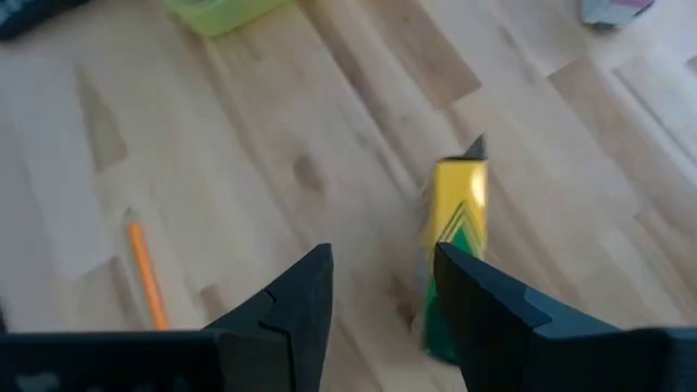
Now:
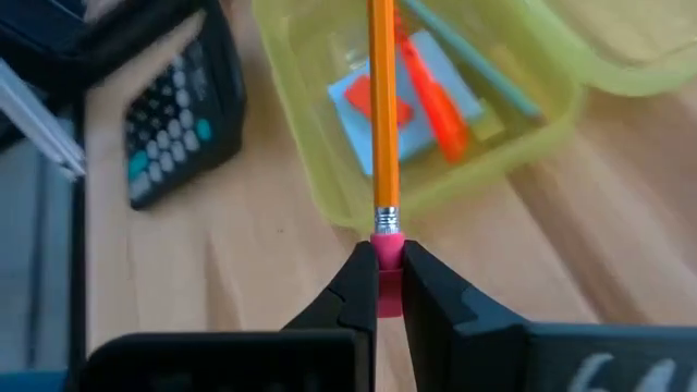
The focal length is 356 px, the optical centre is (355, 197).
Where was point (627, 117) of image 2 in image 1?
out of view
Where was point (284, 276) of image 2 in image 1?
[149, 76]
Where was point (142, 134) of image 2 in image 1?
out of view
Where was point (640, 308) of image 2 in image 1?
[356, 59]
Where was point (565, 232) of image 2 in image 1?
[323, 26]
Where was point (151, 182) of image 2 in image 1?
[9, 12]
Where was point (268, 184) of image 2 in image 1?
[129, 17]
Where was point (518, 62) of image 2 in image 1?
out of view
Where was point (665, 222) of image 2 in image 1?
[370, 17]
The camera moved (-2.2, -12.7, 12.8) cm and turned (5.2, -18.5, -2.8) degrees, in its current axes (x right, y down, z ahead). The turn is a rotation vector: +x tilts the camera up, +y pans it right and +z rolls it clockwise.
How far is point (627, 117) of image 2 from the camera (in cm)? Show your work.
Same point in image 1: out of view, so can't triangulate
Depth ≈ 16.7 cm
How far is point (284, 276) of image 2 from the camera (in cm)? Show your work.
Same point in image 1: (149, 76)
Lens distortion: small
Corrected for the turn = (149, 76) rotated by (-5.2, 18.5, 2.8) degrees = (290, 117)
Shift in y = 117 - 276 = -159 px
Pixels from centre = 117 - 197 = -80 px
Depth = (focal length * move down - pixels from centre * move ahead) / shift = (356 * (-12.7) - (-80) * 12.8) / (-159) = (-4521.2 - (-1024)) / (-159) = -3497.2 / (-159) = 22.0 cm
